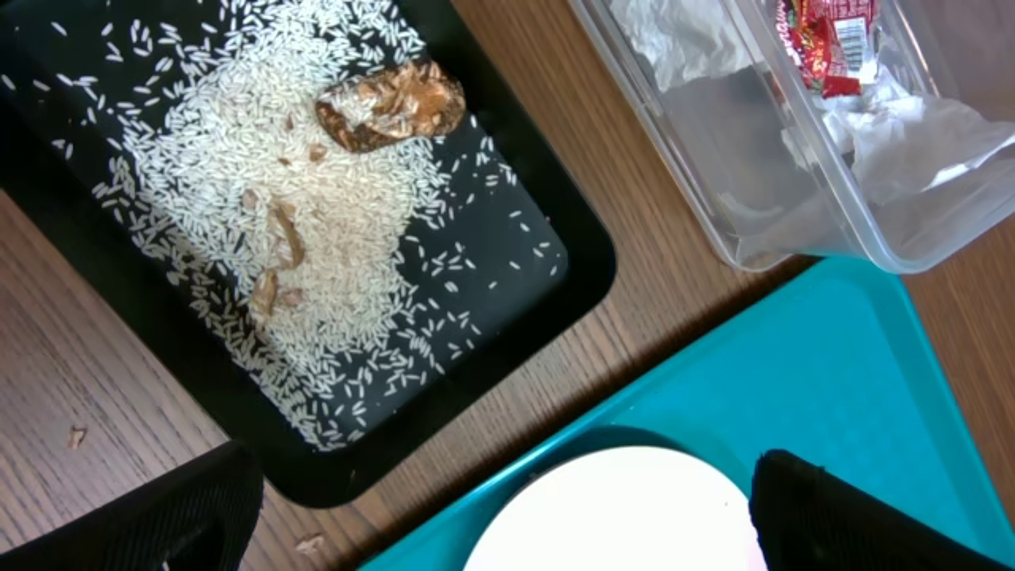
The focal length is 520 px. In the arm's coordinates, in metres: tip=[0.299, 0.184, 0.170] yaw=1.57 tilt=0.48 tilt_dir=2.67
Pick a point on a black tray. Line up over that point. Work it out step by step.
Black tray: at (322, 478)
Where the gripper would land: (430, 341)
Gap right in the image ≈ -0.052 m
Gap up in the image ≈ -0.062 m
Image right, in the arm's axes = (cos(yaw), sin(yaw)) = (cos(1.57), sin(1.57)) = (0.001, 1.000)
Image up, in the arm's axes = (-sin(yaw), cos(yaw)) = (-1.000, 0.001)
Move = gap right × image right + gap up × image up = -0.052 × (0.001, 1.000) + (-0.062) × (-1.000, 0.001) = (0.062, -0.052) m
Goal = tip + move = (0.299, 0.184) + (0.062, -0.052) = (0.361, 0.132) m
Distance to move = √(0.062² + (-0.052)²) = 0.081 m
Lined up before moving (within 0.02 m)? 0.081 ≥ 0.02, so no
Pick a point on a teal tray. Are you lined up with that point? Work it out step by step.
Teal tray: at (812, 379)
Where the gripper would land: (430, 341)
Gap right in the image ≈ 0.235 m
Gap up in the image ≈ -0.030 m
Image right, in the arm's axes = (cos(yaw), sin(yaw)) = (cos(1.57), sin(1.57)) = (0.001, 1.000)
Image up, in the arm's axes = (-sin(yaw), cos(yaw)) = (-1.000, 0.001)
Move = gap right × image right + gap up × image up = 0.235 × (0.001, 1.000) + (-0.030) × (-1.000, 0.001) = (0.030, 0.235) m
Goal = tip + move = (0.299, 0.184) + (0.030, 0.235) = (0.329, 0.419) m
Distance to move = √(0.030² + 0.235²) = 0.237 m
Lined up (within 0.02 m)? 0.237 ≥ 0.02, so no
